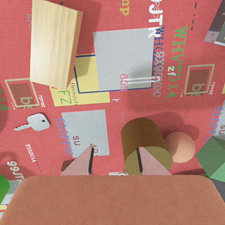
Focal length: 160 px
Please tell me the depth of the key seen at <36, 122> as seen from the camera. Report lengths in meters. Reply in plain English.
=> From where the picture was taken, the key seen at <36, 122> is about 0.222m away.
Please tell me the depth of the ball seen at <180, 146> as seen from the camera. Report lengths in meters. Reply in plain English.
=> From where the picture was taken, the ball seen at <180, 146> is about 0.210m away.
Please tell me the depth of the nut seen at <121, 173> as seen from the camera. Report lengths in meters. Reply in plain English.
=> From where the picture was taken, the nut seen at <121, 173> is about 0.277m away.
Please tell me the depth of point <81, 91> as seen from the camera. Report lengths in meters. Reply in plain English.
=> From where the picture was taken, point <81, 91> is about 0.205m away.
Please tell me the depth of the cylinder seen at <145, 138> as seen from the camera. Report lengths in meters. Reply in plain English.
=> From where the picture was taken, the cylinder seen at <145, 138> is about 0.189m away.
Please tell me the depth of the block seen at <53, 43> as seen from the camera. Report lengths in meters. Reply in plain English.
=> From where the picture was taken, the block seen at <53, 43> is about 0.145m away.
